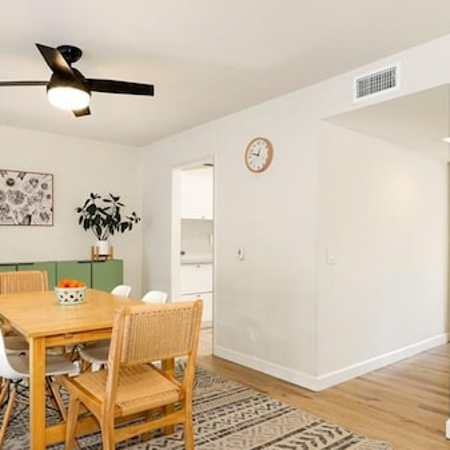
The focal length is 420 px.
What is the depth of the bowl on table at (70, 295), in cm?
283.0
